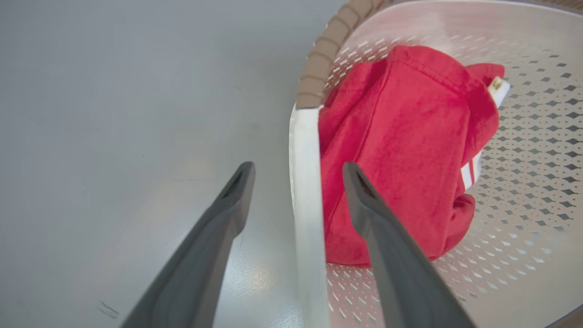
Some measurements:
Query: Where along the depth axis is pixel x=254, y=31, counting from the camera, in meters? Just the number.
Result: 0.213
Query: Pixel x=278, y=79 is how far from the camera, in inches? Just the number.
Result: 8.7
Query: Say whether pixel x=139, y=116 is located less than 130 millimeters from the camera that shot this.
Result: No
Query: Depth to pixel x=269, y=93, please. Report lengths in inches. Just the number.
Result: 8.7
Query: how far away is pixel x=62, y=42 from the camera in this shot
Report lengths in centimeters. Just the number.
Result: 18.1
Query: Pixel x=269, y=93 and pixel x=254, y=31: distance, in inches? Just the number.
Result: 2.4
